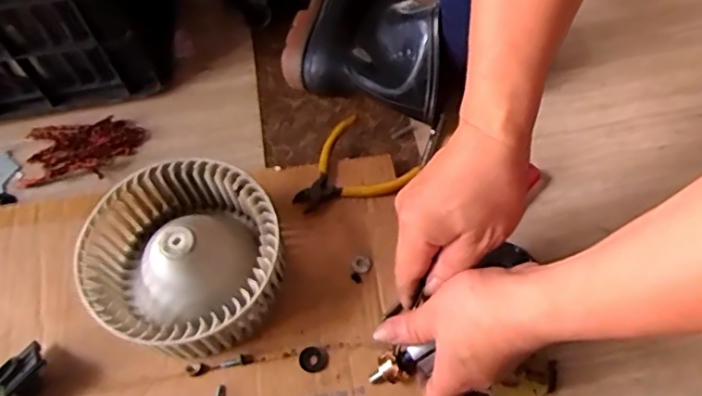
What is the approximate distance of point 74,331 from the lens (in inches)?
18.85

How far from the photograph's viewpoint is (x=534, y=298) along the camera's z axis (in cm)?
31.6

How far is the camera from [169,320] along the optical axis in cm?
46.2

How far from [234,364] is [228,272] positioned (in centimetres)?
7.5

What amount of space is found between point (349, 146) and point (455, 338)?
277 millimetres

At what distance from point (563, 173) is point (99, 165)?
0.453m

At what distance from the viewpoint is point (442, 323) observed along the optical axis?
0.362 m

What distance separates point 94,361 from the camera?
1.546ft

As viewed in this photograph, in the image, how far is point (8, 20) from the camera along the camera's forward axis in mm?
551

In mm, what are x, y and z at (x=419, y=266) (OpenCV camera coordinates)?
(44, 44, 373)

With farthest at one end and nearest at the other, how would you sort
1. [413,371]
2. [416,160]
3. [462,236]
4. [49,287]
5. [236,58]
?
[236,58]
[416,160]
[49,287]
[413,371]
[462,236]

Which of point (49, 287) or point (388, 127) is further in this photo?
point (388, 127)

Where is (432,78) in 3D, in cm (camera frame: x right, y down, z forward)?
(7.8, -11.4, 54.3)

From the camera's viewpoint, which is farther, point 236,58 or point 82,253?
point 236,58

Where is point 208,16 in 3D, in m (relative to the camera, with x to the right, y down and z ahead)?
(-0.174, -0.223, 0.714)

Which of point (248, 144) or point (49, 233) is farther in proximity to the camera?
point (248, 144)

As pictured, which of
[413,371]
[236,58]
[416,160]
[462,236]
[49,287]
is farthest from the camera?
[236,58]

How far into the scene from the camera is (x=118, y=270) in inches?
19.16

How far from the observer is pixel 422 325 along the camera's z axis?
0.380m

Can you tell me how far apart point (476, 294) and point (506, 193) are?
0.064 m

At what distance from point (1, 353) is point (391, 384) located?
30.6 cm

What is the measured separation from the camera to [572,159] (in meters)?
0.556

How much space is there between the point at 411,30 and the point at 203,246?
11.45 inches
